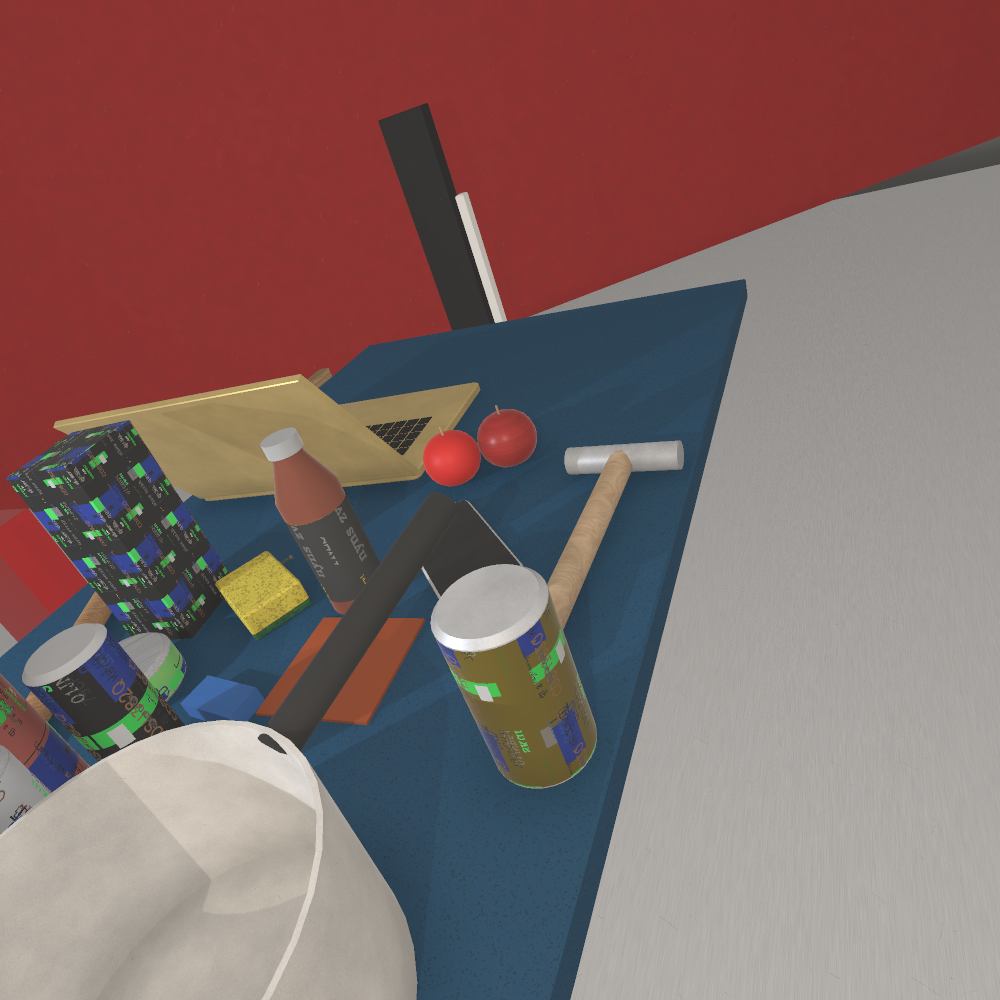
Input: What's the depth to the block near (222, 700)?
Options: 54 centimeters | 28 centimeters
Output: 54 centimeters
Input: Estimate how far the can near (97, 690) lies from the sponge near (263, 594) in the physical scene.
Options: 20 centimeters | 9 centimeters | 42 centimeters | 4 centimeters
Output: 20 centimeters
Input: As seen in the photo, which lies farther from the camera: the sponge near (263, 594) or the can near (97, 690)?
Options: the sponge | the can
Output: the sponge
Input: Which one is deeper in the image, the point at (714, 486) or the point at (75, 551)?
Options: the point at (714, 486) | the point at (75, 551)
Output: the point at (714, 486)
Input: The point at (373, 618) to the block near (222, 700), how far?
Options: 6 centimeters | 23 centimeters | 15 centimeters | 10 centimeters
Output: 23 centimeters
